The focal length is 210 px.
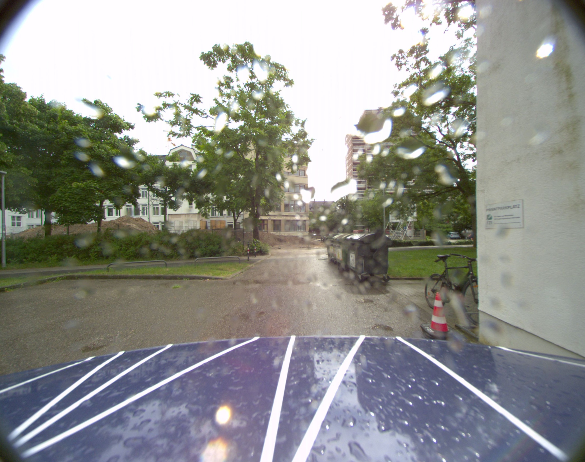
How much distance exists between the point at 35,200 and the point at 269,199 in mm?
13330

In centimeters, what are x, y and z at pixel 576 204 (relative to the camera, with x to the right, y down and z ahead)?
(220, -22, 159)

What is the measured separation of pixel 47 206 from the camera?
1290 cm

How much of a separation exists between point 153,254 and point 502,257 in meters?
14.5

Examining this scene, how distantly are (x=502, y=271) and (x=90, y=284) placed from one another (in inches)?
402

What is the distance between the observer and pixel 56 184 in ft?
39.7

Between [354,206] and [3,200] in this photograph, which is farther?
[354,206]

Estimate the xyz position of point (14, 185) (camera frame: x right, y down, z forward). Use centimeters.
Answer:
(-1469, -250, 1079)

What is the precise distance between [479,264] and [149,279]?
8.51 metres

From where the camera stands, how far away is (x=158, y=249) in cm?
1203

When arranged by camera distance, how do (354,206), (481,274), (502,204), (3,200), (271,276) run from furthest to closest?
(354,206)
(3,200)
(271,276)
(481,274)
(502,204)

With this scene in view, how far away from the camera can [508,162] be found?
2.12 m

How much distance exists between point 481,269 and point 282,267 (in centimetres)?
812

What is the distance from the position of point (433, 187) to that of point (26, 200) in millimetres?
27085

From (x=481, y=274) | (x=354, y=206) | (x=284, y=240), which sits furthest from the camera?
(x=354, y=206)

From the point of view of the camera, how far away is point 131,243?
477 inches

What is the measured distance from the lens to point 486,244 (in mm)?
2374

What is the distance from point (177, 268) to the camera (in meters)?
9.73

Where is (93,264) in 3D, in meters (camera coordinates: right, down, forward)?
(-10.64, 1.66, 10.91)

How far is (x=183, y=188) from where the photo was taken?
42.8 ft

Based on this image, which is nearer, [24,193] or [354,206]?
[24,193]

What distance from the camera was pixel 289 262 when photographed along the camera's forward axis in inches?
459

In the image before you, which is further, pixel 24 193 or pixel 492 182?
pixel 24 193
